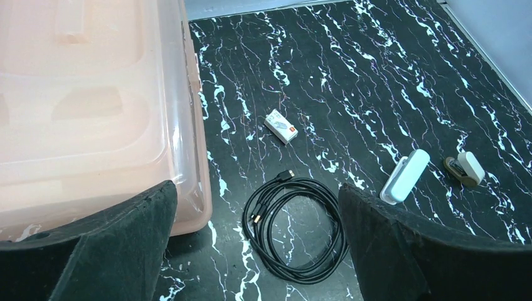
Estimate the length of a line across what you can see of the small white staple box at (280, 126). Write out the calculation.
Actual size ≈ 5.8 cm
Endpoints: (268, 115), (293, 138)
Apparent size = √((293 − 268)² + (138 − 115)²) = 34 px
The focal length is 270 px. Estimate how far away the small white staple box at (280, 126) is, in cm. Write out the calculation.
Depth = focal length × actual size / apparent size = 270 × 5.8 / 34 = 46.1 cm
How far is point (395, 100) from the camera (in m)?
0.562
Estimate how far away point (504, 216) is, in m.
0.492
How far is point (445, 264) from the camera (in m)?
0.063
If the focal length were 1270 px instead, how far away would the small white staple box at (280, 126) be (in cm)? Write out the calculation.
Depth = focal length × actual size / apparent size = 1270 × 5.8 / 34 = 216.6 cm
